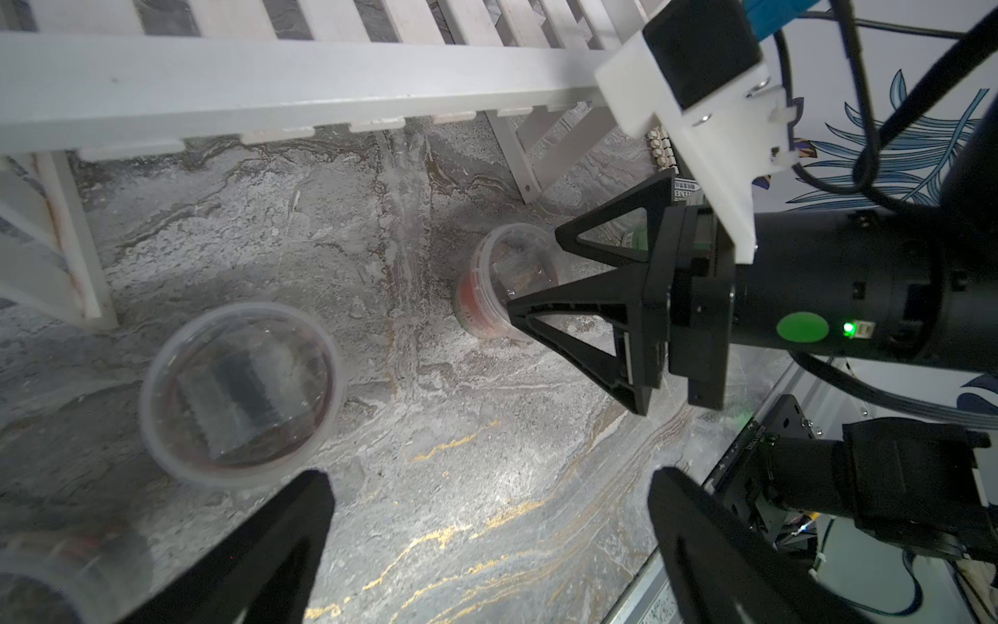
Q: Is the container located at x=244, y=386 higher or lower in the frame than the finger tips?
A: In the frame, the container located at x=244, y=386 appears higher than the finger tips.
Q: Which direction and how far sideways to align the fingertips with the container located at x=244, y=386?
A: From here, 10.0 cm left.
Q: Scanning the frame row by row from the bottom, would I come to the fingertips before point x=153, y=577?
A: No.
